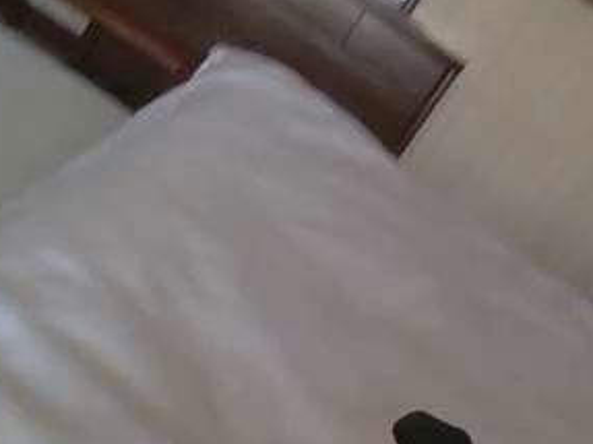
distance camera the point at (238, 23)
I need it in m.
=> The image puts the point at (238, 23) at a depth of 2.93m.
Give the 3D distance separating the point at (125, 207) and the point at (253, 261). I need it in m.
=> The point at (125, 207) and the point at (253, 261) sit about 0.09m from each other.
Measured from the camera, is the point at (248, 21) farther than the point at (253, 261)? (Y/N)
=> Y
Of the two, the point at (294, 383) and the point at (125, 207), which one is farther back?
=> Seen from the camera, of the point at (294, 383) and the point at (125, 207) the further one is the point at (125, 207).
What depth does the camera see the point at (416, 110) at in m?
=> From where the picture was taken, the point at (416, 110) is about 2.97m away.
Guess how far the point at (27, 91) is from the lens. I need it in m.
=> The distance between the lens and the point at (27, 91) is 1.22m.
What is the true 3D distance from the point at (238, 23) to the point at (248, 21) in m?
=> The estimated distance from the point at (248, 21) to the point at (238, 23) is 0.04m.
